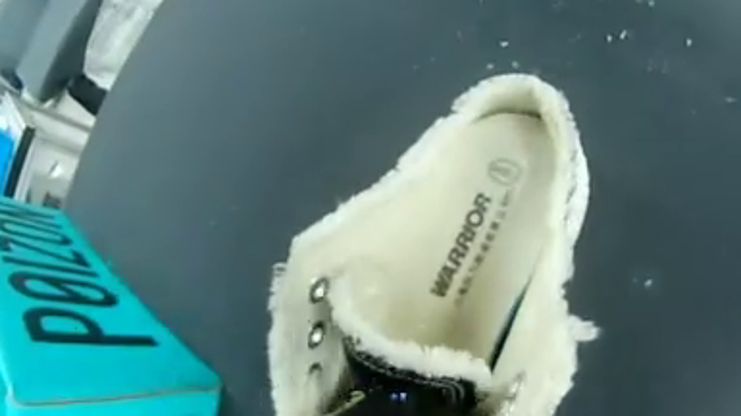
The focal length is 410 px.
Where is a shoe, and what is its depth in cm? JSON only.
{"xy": [430, 282], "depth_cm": 17.5}
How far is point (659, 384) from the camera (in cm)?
16.4
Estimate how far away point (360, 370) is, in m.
0.129
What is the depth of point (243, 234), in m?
0.267
